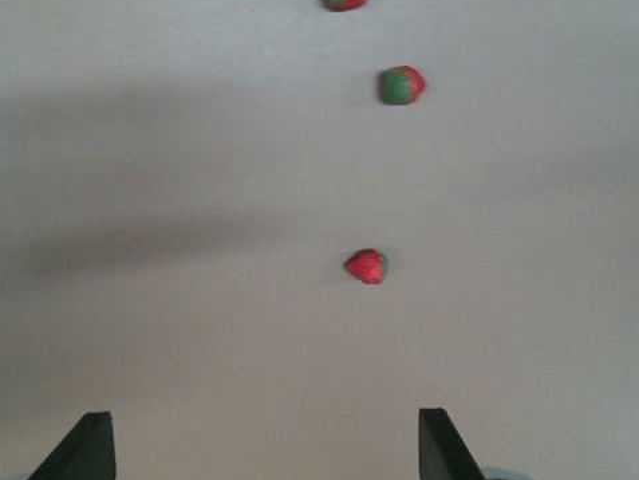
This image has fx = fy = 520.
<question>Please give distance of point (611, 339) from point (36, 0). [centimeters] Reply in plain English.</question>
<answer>~64.0 centimetres</answer>
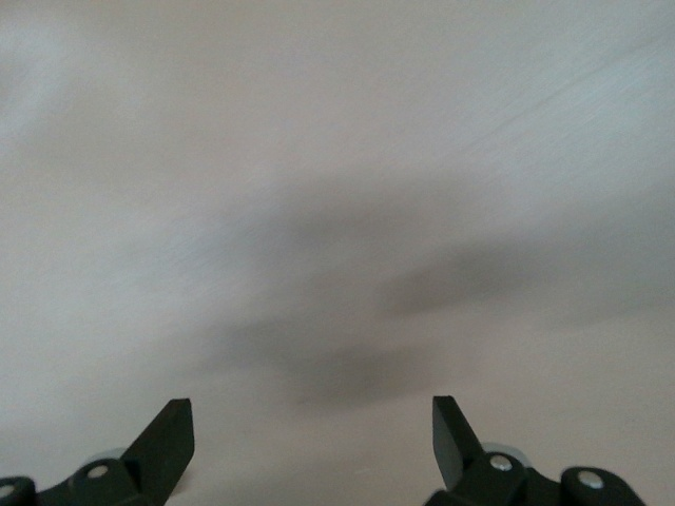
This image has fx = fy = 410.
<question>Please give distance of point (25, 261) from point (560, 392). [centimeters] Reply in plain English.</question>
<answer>~36.1 centimetres</answer>
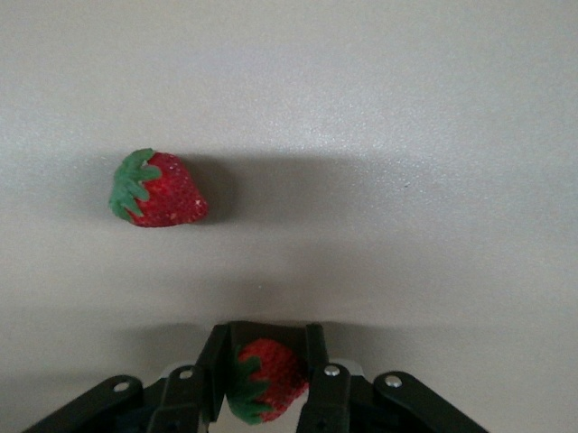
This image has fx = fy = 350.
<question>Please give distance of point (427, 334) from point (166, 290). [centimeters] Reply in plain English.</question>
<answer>~11.9 centimetres</answer>
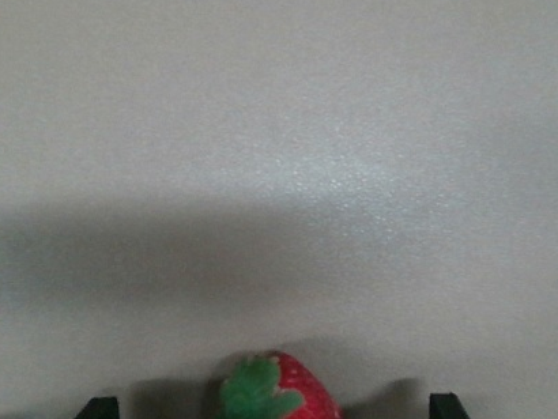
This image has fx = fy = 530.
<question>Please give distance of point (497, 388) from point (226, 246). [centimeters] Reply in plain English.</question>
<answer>~9.6 centimetres</answer>
